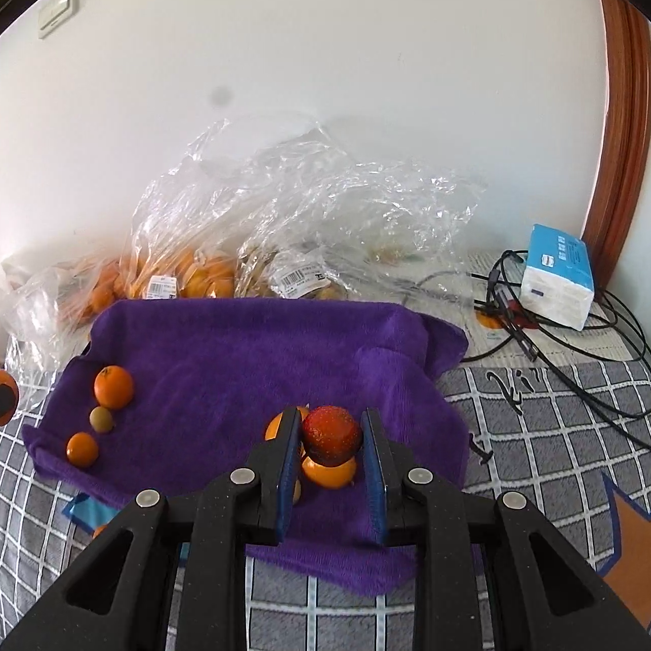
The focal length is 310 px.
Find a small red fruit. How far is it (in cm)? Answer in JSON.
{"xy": [331, 435], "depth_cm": 10.2}
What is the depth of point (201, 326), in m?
0.302
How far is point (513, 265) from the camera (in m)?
0.364
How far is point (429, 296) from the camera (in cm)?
31.6
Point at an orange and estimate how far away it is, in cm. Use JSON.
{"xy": [115, 382], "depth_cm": 23.2}
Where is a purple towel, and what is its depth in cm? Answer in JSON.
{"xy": [213, 368], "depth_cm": 27.4}
